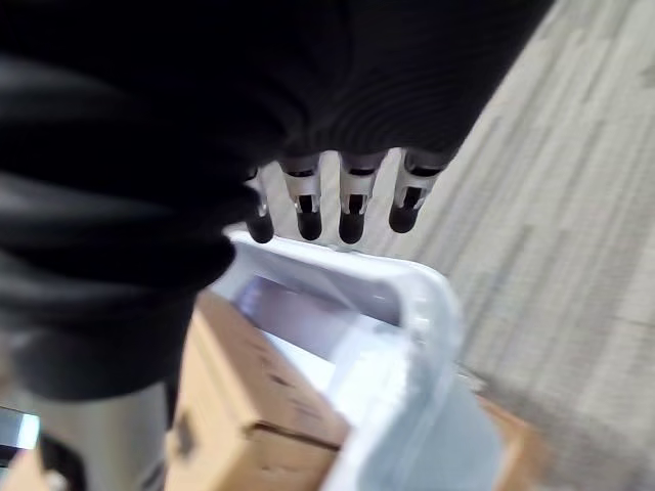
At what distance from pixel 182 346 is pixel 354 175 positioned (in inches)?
4.41

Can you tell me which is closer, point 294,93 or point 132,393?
point 294,93

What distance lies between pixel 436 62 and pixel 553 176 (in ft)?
2.251

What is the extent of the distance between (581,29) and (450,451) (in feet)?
3.167

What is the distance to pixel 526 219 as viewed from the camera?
23.88 inches

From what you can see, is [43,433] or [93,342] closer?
[93,342]

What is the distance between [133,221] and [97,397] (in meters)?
0.062

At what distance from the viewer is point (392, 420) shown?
7.58 inches

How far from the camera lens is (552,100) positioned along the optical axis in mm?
685

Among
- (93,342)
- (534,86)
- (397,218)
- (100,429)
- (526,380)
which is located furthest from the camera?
(534,86)

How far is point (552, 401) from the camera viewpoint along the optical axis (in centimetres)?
46.6

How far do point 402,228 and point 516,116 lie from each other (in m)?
0.737

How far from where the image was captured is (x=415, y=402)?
195mm

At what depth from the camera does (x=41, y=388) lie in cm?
8.9

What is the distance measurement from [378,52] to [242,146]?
0.040m

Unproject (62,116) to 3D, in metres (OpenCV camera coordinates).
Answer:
(-0.048, -0.028, 0.062)

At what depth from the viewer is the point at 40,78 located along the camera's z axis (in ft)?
0.197

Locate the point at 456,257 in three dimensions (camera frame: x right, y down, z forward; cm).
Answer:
(29.7, -0.9, 66.0)

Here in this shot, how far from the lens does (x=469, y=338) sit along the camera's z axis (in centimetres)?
57.6

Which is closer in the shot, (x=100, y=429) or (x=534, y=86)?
(x=100, y=429)

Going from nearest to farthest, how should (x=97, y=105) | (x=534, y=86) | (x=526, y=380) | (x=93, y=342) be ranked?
(x=97, y=105) < (x=93, y=342) < (x=526, y=380) < (x=534, y=86)

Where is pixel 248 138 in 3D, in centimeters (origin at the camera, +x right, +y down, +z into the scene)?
(-1.5, -3.0, 7.8)

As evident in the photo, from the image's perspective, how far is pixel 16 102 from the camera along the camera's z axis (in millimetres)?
60
